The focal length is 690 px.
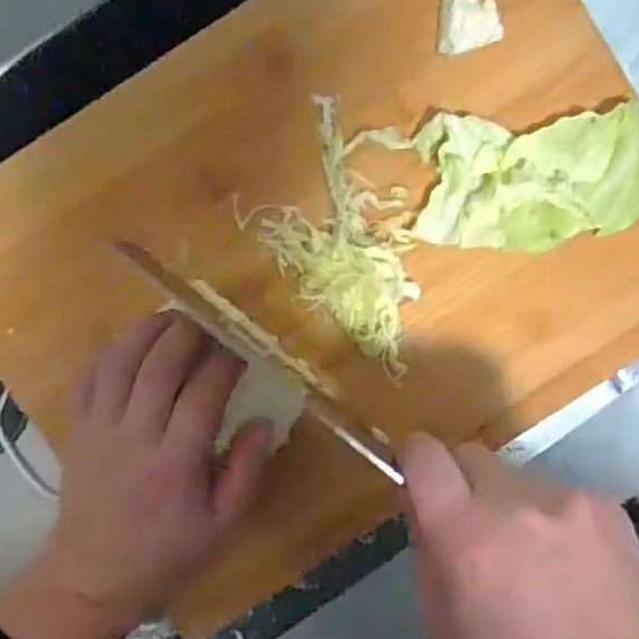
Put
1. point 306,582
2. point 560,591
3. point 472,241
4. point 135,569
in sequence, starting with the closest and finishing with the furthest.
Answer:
point 560,591 < point 135,569 < point 472,241 < point 306,582

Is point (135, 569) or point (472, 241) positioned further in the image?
point (472, 241)

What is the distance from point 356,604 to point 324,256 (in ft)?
0.696

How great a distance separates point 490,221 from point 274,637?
0.909 ft

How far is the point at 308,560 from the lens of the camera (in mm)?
412

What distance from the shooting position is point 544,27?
14.44 inches

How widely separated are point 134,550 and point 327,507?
11.6cm

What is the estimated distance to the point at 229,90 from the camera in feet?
1.238

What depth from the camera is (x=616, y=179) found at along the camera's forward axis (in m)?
0.369

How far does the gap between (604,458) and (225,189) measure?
28.0 cm

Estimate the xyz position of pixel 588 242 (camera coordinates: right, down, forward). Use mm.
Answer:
(152, -44, 386)

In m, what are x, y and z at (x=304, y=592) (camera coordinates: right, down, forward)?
(-0.009, 0.164, 0.418)

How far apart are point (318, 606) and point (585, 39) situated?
0.361m

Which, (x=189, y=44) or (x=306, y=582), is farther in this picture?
(x=306, y=582)

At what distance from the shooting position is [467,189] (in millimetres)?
368

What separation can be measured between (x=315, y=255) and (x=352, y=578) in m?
0.197

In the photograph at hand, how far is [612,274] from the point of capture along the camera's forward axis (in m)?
0.387

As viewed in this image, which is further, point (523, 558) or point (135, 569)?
point (135, 569)

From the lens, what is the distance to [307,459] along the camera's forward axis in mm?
389

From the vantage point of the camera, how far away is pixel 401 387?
0.386 metres

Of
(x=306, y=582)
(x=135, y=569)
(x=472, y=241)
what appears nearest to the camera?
(x=135, y=569)

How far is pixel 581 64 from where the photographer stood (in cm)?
37.3

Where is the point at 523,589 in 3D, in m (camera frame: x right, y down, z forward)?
(0.071, 0.094, 0.242)
